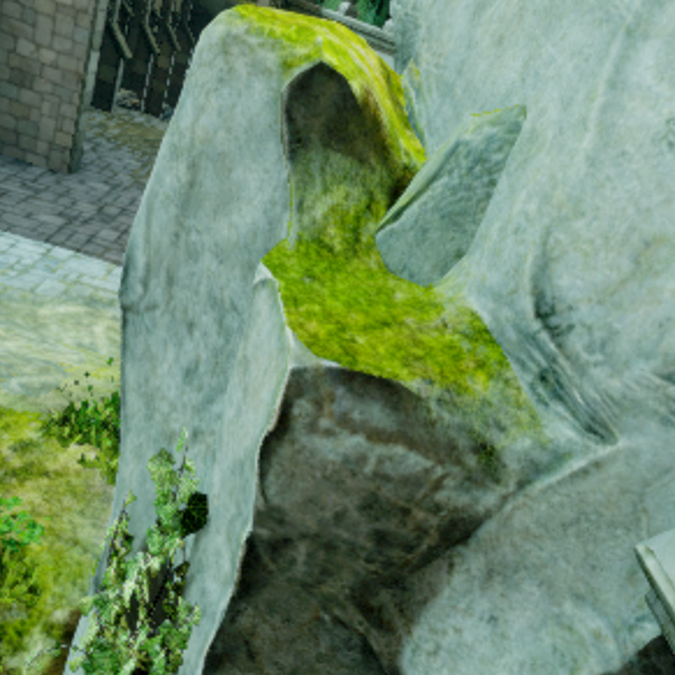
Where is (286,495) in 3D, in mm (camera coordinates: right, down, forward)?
(-171, 575, 2698)

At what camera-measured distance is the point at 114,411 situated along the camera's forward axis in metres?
10.7

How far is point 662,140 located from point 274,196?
5.85ft

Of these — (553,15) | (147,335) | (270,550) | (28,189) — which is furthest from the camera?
(28,189)

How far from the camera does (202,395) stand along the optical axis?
4162 millimetres

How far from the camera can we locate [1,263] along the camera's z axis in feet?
54.2

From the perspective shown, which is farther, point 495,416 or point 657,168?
point 495,416

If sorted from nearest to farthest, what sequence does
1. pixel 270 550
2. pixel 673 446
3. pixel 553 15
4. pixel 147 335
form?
1. pixel 673 446
2. pixel 270 550
3. pixel 553 15
4. pixel 147 335

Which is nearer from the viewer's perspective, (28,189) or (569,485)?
(569,485)

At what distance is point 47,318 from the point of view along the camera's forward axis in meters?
14.8

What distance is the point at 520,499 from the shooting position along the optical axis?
2.45 m

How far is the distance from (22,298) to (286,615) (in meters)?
13.7

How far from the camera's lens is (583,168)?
249 centimetres

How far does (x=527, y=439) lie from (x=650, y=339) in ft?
1.76

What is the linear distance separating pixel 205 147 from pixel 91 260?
15088 millimetres

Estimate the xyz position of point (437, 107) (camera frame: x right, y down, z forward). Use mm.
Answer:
(533, -1170, 3863)

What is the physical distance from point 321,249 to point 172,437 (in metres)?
1.69

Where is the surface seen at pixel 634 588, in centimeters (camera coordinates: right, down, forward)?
(97, 82, 226)

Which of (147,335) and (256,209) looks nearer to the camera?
(256,209)

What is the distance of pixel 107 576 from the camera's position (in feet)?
13.7

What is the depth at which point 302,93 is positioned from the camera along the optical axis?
3.41 meters

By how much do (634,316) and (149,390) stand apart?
10.3 ft

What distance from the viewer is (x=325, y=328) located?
2.73 meters
